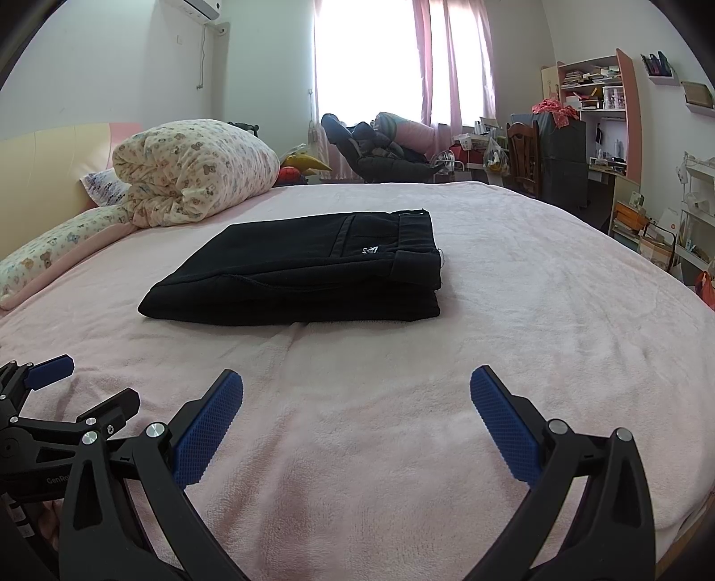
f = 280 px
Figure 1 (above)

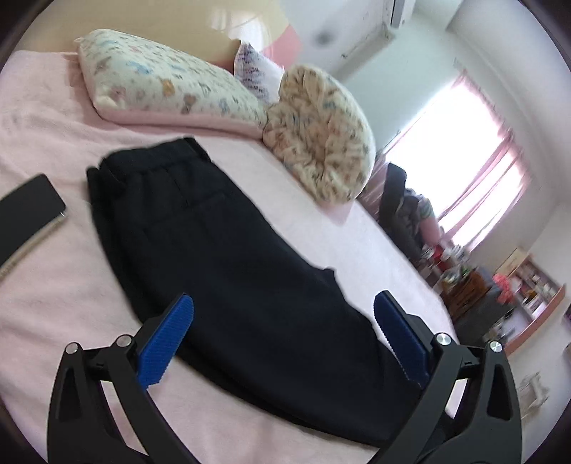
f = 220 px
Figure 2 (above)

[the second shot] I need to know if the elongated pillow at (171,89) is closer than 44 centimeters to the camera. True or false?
true
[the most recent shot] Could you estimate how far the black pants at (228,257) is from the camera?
23.4 centimeters.
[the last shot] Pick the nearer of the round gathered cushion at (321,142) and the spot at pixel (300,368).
The spot at pixel (300,368) is closer.
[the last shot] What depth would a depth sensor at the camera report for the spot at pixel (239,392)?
Roughly 14.7 centimeters from the viewpoint.
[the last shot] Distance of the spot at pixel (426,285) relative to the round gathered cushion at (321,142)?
About 120.4 centimeters.
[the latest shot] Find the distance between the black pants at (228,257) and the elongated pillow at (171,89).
It's about 31.4 centimeters.
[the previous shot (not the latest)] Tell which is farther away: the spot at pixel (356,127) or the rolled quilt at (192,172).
The spot at pixel (356,127) is farther.
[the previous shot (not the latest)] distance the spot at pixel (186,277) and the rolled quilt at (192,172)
approx 62.8 centimeters
